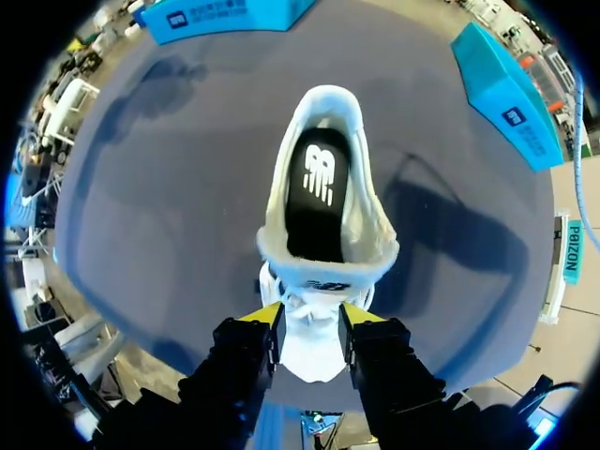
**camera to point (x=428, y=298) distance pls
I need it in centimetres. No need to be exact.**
Roughly 24cm.

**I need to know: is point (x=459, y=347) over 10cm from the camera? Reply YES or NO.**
YES

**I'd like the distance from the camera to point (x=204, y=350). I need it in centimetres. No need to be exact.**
Its depth is about 21cm.

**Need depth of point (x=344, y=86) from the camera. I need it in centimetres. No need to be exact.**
Point (x=344, y=86) sits about 24cm away.

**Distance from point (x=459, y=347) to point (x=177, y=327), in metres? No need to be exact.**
Somewhere around 0.49m.

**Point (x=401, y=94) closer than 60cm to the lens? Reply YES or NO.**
YES

